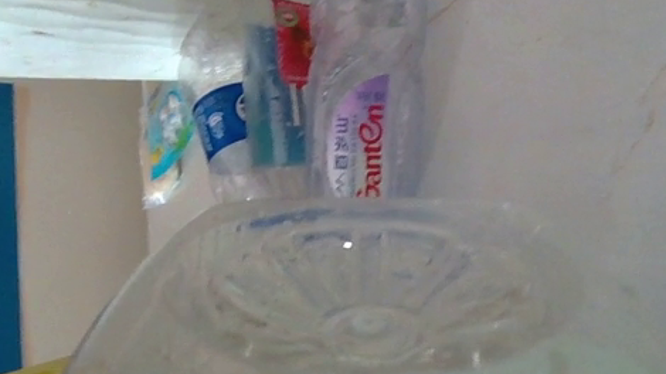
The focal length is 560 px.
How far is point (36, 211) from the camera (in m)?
0.63
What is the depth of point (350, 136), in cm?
25.2
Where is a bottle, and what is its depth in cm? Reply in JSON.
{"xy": [369, 16], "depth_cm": 25.1}
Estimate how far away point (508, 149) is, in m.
0.24
